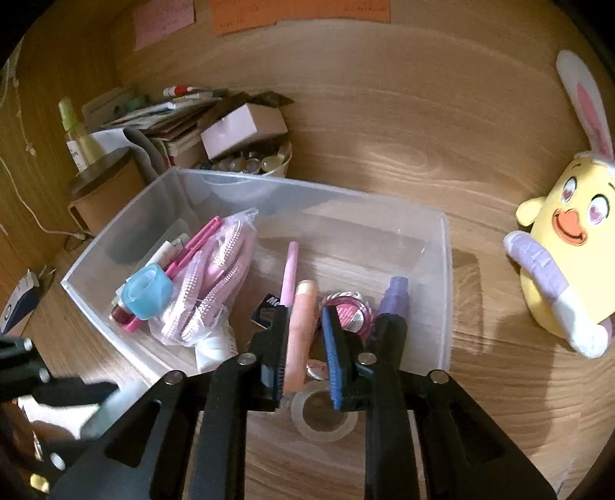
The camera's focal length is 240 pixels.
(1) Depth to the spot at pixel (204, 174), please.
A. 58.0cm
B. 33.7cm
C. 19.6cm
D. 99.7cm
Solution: C.
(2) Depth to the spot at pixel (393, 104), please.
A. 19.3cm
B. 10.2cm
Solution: A.
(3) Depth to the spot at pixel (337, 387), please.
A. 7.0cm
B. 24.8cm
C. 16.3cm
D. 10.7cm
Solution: A.
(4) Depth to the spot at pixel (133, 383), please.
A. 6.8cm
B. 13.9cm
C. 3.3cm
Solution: B.
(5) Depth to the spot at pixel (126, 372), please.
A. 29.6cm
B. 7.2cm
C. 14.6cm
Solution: C.
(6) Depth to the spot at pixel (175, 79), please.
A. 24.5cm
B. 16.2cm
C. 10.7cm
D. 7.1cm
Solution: A.
